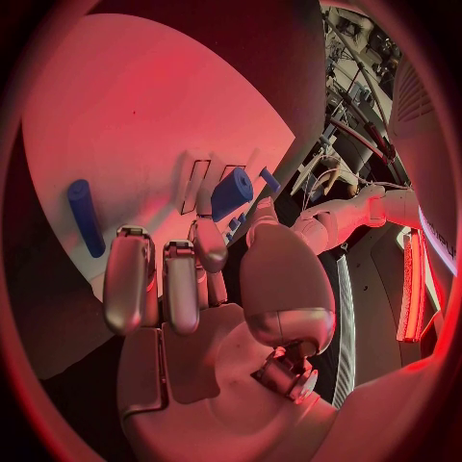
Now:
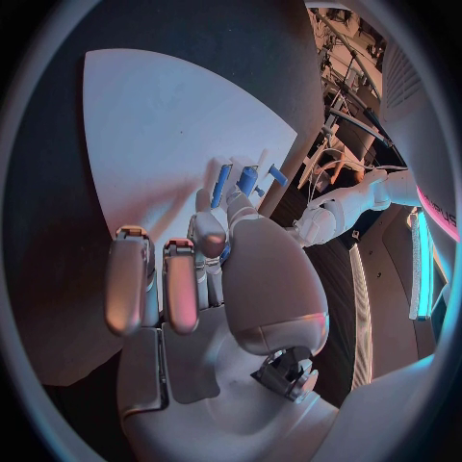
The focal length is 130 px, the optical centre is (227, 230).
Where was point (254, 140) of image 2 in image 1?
[243, 134]
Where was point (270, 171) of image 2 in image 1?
[262, 175]
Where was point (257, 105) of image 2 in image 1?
[248, 91]
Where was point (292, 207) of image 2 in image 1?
[283, 213]
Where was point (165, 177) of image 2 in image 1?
[117, 173]
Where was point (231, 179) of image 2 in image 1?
[209, 178]
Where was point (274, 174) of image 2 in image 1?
[266, 178]
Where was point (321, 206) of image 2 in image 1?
[315, 217]
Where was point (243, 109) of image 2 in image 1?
[228, 92]
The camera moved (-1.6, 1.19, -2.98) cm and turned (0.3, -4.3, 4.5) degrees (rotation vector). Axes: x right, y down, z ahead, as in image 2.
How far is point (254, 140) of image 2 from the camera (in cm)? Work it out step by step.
Match in image 1: (243, 134)
Lens distortion: too large to triangulate
Depth by eye ≈ 16.3 cm
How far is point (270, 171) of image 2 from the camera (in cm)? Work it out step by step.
Match in image 1: (262, 175)
Lens distortion: too large to triangulate
Depth by eye ≈ 25.5 cm
